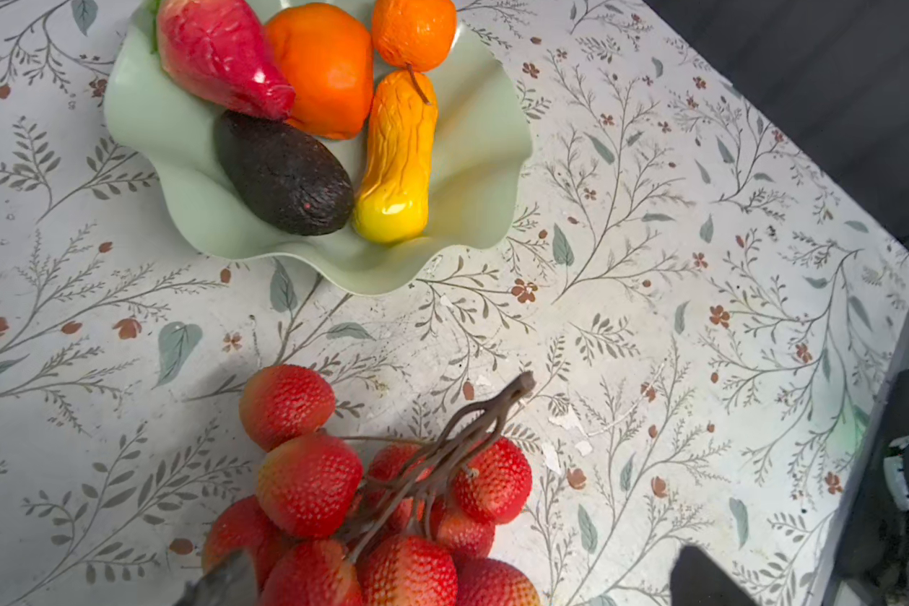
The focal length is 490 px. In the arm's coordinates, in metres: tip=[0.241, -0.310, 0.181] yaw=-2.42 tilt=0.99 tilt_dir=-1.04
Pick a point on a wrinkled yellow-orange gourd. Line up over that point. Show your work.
Wrinkled yellow-orange gourd: pixel (390, 204)
Going straight down, the gripper lands at: (383, 580)
Offset right in the image ≈ -0.004 m
Offset up in the image ≈ 0.174 m
Image right, in the arm's axes = (cos(yaw), sin(yaw)) = (cos(-2.42), sin(-2.42)) = (-0.751, -0.661)
Image up, in the arm's axes = (-sin(yaw), cos(yaw)) = (0.661, -0.751)
Move = offset right × image right + offset up × image up = -0.004 × (-0.751, -0.661) + 0.174 × (0.661, -0.751) = (0.118, -0.128) m
Target = tip + move = (0.241, -0.310) + (0.118, -0.128) = (0.359, -0.438) m
Length of the move = √(0.118² + (-0.128)²) = 0.174 m
Lined up before moving (within 0.02 m)? 0.174 ≥ 0.02, so no
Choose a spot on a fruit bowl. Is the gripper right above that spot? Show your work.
Fruit bowl: pixel (159, 120)
Going straight down, the gripper lands at: (383, 580)
Offset right in the image ≈ -0.125 m
Offset up in the image ≈ 0.193 m
Image right, in the arm's axes = (cos(yaw), sin(yaw)) = (cos(-2.42), sin(-2.42)) = (-0.751, -0.661)
Image up, in the arm's axes = (-sin(yaw), cos(yaw)) = (0.661, -0.751)
Move = offset right × image right + offset up × image up = -0.125 × (-0.751, -0.661) + 0.193 × (0.661, -0.751) = (0.221, -0.062) m
Target = tip + move = (0.241, -0.310) + (0.221, -0.062) = (0.462, -0.372) m
Length of the move = √(0.221² + (-0.062)²) = 0.230 m
Lined up (within 0.02 m)? 0.230 ≥ 0.02, so no
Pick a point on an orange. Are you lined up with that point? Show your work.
Orange: pixel (318, 39)
Going straight down, the gripper lands at: (383, 580)
Offset right in the image ≈ -0.054 m
Offset up in the image ≈ 0.252 m
Image right, in the arm's axes = (cos(yaw), sin(yaw)) = (cos(-2.42), sin(-2.42)) = (-0.751, -0.661)
Image up, in the arm's axes = (-sin(yaw), cos(yaw)) = (0.661, -0.751)
Move = offset right × image right + offset up × image up = -0.054 × (-0.751, -0.661) + 0.252 × (0.661, -0.751) = (0.207, -0.154) m
Target = tip + move = (0.241, -0.310) + (0.207, -0.154) = (0.448, -0.464) m
Length of the move = √(0.207² + (-0.154)²) = 0.258 m
Lined up (within 0.02 m)? 0.258 ≥ 0.02, so no
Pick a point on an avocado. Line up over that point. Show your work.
Avocado: pixel (284, 172)
Going straight down, the gripper lands at: (383, 580)
Offset right in the image ≈ -0.062 m
Offset up in the image ≈ 0.175 m
Image right, in the arm's axes = (cos(yaw), sin(yaw)) = (cos(-2.42), sin(-2.42)) = (-0.751, -0.661)
Image up, in the arm's axes = (-sin(yaw), cos(yaw)) = (0.661, -0.751)
Move = offset right × image right + offset up × image up = -0.062 × (-0.751, -0.661) + 0.175 × (0.661, -0.751) = (0.162, -0.090) m
Target = tip + move = (0.241, -0.310) + (0.162, -0.090) = (0.403, -0.400) m
Length of the move = √(0.162² + (-0.090)²) = 0.185 m
Lined up before moving (within 0.02 m)? 0.185 ≥ 0.02, so no
